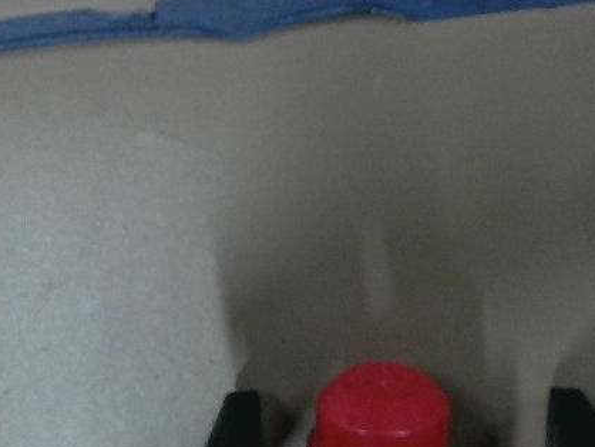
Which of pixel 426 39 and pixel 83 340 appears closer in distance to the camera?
pixel 426 39

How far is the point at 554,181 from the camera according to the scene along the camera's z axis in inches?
5.45

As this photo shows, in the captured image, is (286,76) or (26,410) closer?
(286,76)

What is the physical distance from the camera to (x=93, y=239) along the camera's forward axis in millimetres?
147

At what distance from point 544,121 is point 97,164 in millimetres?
95

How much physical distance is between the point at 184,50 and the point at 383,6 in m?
0.042

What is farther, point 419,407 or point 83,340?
point 83,340

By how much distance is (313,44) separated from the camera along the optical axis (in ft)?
0.440

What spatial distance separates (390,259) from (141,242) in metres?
0.054

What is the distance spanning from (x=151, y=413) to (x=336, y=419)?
49 mm

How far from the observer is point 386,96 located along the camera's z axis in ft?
0.446

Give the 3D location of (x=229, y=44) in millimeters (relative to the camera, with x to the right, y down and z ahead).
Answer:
(-14, -37, 135)

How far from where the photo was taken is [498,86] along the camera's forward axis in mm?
134

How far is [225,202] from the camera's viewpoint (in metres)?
0.143

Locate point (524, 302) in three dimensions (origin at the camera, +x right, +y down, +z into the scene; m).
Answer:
(0.050, 0.018, 0.145)

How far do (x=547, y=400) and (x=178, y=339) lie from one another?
0.279 ft

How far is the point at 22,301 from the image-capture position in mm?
151

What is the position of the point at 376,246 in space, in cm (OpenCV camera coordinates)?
(1.7, 0.5, 14.4)

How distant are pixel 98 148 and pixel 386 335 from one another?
0.243 ft

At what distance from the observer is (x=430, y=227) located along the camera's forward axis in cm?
14.2

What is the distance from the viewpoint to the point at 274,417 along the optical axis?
15.5 cm
